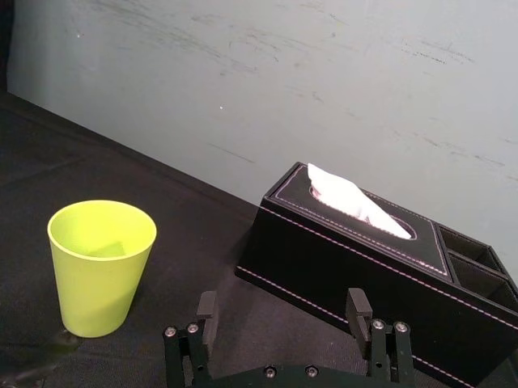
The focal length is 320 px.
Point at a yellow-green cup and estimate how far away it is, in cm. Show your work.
Pixel: (101, 238)
Endpoints: (97, 201), (117, 327)
Size in the image = √((117 − 97)² + (327 − 201)²) = 128 px
True size ≈ 9.3 cm
Depth = focal length × true size ÷ size in the image = 320 × 9.3 ÷ 128 = 23.2 cm
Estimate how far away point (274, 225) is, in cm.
28.7
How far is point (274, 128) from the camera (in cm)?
67.0
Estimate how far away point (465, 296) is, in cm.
25.1
